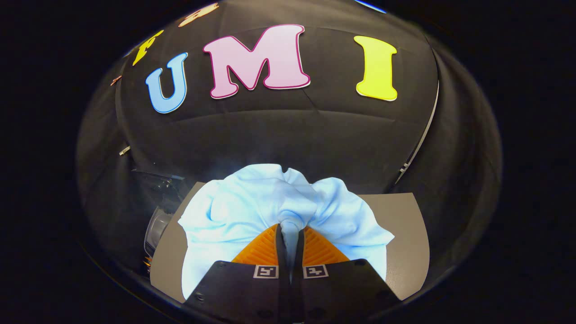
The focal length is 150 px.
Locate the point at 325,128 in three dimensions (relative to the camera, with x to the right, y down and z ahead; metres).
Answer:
(0.113, -0.156, 0.481)

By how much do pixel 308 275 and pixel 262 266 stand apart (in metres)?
0.028

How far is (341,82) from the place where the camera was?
1.189 feet

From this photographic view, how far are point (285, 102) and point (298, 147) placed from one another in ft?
0.639

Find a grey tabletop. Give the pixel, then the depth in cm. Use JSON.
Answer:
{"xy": [400, 225], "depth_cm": 16.5}

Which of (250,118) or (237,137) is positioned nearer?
(250,118)

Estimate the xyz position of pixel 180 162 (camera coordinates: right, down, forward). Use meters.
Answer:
(-0.633, -0.038, 0.663)

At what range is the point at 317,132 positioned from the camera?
494 mm

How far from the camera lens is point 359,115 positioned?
0.432 meters

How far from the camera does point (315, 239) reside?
0.108 m

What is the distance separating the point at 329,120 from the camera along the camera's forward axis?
45.9 centimetres

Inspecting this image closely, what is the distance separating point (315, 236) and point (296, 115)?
1.435 ft

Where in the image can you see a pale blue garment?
[252,207]

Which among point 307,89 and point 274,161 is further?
point 274,161

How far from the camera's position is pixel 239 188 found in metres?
0.179

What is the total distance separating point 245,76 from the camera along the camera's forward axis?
1.213 feet

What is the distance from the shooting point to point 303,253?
0.286 feet

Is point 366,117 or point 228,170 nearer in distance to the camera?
point 366,117

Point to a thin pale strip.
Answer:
[433, 114]
